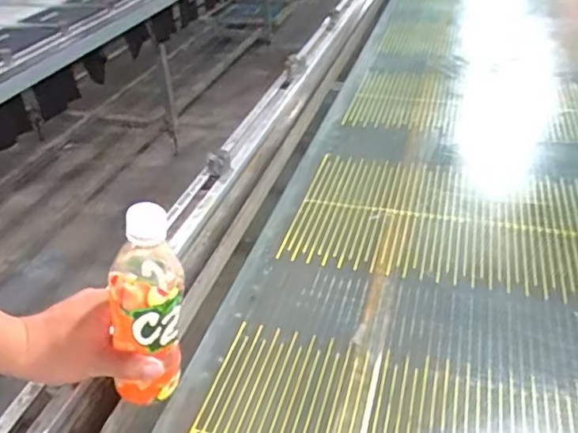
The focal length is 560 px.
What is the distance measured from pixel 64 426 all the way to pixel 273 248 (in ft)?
1.088

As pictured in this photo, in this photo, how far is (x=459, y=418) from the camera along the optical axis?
1.687ft

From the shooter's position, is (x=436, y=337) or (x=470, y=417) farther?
(x=436, y=337)

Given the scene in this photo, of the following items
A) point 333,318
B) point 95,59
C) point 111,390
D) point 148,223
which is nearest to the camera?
point 148,223

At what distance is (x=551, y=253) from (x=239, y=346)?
15.89 inches

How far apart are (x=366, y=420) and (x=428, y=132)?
1.984ft

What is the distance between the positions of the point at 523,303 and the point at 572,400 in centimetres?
13.3

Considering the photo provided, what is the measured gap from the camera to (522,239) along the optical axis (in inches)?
28.62

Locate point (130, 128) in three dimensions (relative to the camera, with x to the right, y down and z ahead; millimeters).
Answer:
(-797, -445, 2838)

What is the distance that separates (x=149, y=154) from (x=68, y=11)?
0.783 meters

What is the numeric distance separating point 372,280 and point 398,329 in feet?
0.246

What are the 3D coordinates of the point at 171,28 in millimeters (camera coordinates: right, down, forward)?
(-493, -790, 2357)

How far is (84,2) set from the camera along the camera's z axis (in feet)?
7.104

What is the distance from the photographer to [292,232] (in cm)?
78.7

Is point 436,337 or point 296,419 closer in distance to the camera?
point 296,419

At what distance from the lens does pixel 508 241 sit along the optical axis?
28.21 inches

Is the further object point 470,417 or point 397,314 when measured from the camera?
point 397,314

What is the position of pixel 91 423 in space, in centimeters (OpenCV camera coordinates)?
(-18.5, 19.4, 52.8)

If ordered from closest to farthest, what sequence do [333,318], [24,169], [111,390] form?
[111,390], [333,318], [24,169]

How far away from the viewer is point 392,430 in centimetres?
50.7

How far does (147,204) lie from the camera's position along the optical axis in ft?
1.422

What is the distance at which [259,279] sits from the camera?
26.93 inches

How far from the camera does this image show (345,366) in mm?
568
